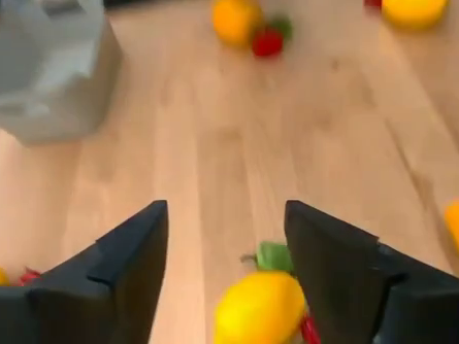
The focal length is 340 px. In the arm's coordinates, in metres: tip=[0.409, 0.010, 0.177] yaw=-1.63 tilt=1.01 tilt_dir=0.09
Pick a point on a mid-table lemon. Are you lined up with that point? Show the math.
Mid-table lemon: pixel (259, 308)
Going straight down, the gripper lands at: (263, 314)
Offset right in the picture ≈ -0.002 m
Offset up in the picture ≈ 0.004 m
Picture right, in the arm's axes = (cos(yaw), sin(yaw)) = (cos(-1.63), sin(-1.63)) = (-0.059, -0.998)
Picture up, in the arm's axes = (-sin(yaw), cos(yaw)) = (0.998, -0.059)
Move = offset right * picture right + offset up * picture up = -0.002 * (-0.059, -0.998) + 0.004 * (0.998, -0.059) = (0.004, 0.002) m
New position = tip + move = (0.409, 0.010) + (0.004, 0.002) = (0.413, 0.012) m
Length of the move = sqrt(0.004^2 + 0.002^2) = 0.004 m
Lined up (within 0.02 m)? 0.004 < 0.02, so yes
